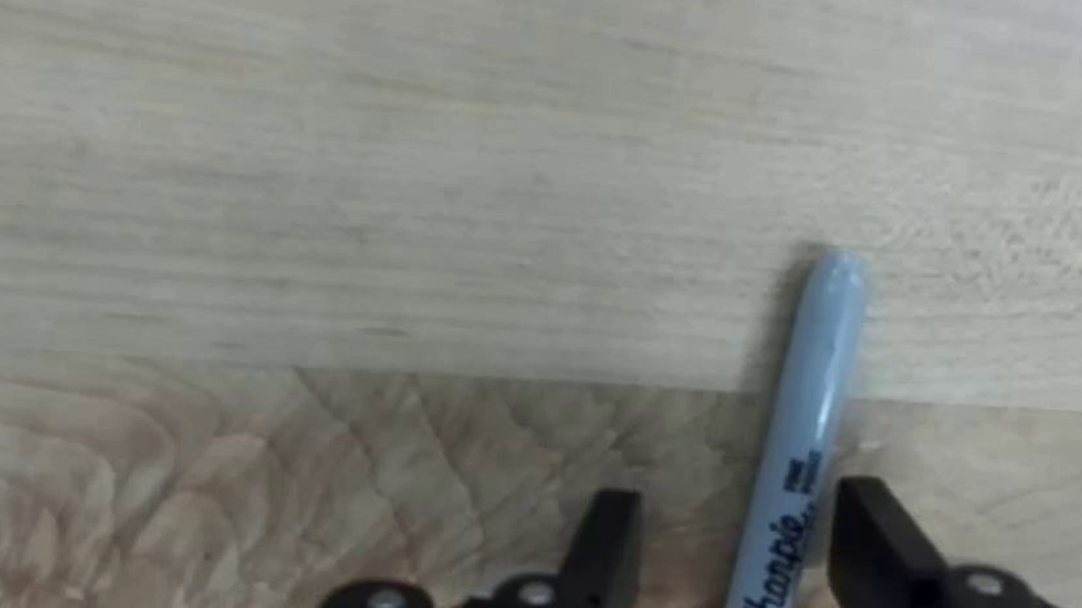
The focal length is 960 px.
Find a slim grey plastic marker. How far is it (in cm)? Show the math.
Position in the image: (787, 493)
Edge pixels: (753, 487), (816, 502)
Span in the image = √((816 − 753)² + (502 − 487)²) = 65 px
Physical span ≈ 1.1 cm
Distance from the camera = focal length × physical span ÷ span in the image = 960 × 1.1 ÷ 65 = 16.2 cm
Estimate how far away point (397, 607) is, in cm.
11.9
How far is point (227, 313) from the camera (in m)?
0.145
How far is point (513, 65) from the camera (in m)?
0.145
